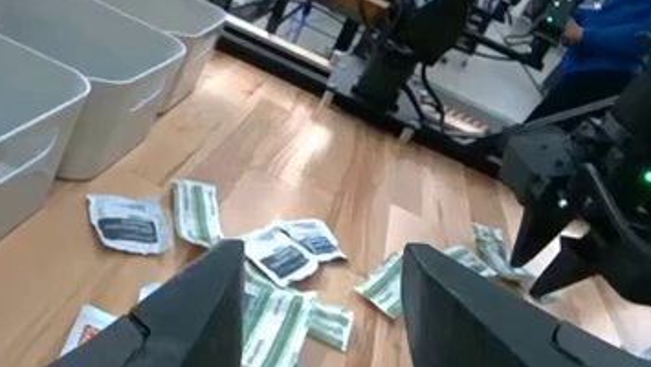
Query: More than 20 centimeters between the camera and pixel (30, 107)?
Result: Yes.
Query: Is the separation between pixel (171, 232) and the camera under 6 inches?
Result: No.
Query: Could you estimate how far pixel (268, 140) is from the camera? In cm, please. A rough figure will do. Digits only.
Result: 58
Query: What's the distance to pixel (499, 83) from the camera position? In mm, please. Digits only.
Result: 2691
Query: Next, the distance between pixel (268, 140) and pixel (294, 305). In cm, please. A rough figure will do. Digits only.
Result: 24
